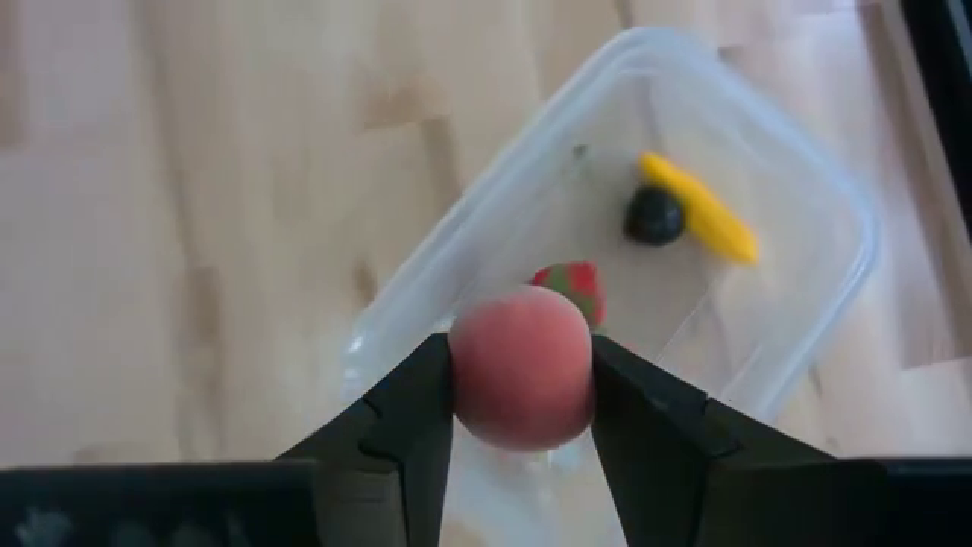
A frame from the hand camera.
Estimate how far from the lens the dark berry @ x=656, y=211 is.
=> 19.7 centimeters
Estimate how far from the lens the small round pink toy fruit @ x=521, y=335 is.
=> 9.1 centimeters
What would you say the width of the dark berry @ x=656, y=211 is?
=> 2.3 centimeters
